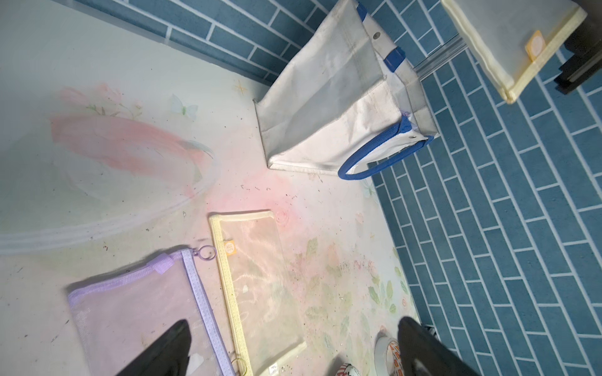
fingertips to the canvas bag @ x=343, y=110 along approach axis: 285 mm
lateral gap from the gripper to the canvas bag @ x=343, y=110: 76 mm right
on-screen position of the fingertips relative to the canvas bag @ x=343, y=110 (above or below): below
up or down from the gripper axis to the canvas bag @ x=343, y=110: up
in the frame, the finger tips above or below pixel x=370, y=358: above
